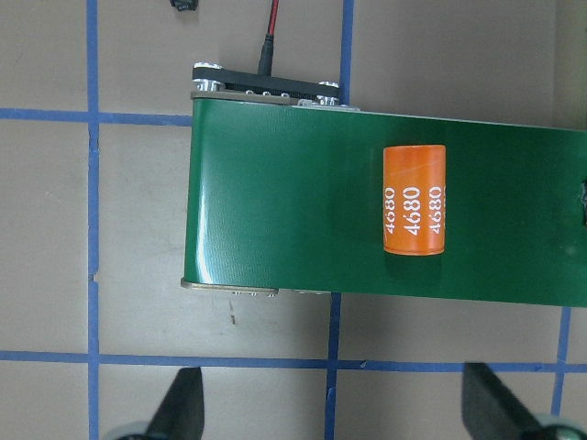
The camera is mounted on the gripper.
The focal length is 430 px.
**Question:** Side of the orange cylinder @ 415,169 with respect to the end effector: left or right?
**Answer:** Right.

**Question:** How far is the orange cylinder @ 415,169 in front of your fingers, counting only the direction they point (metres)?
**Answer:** Approx. 0.154 metres.

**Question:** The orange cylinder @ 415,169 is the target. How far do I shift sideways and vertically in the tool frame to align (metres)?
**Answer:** 0.071 metres right; 0.078 metres up.

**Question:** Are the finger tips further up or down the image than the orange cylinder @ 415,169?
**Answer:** Down.

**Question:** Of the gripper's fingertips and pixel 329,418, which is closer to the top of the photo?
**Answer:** The gripper's fingertips.

